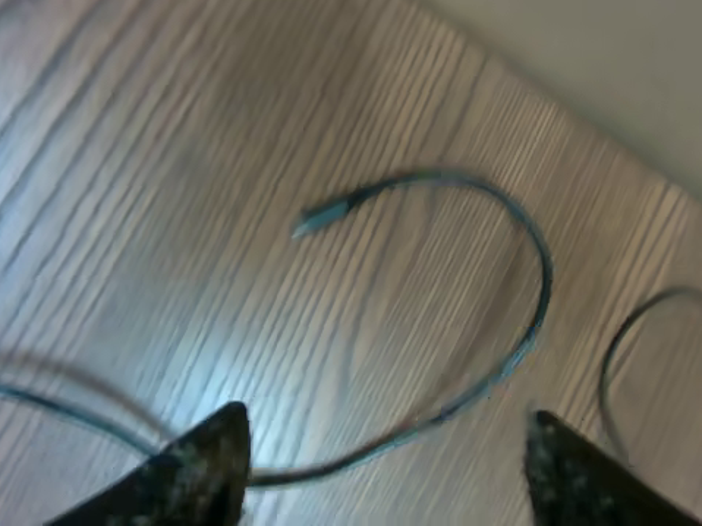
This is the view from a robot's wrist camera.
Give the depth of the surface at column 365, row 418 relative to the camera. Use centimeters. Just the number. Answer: 25.0
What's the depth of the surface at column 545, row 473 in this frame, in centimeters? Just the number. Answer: 8.2
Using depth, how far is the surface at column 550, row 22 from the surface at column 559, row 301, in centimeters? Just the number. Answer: 15.1
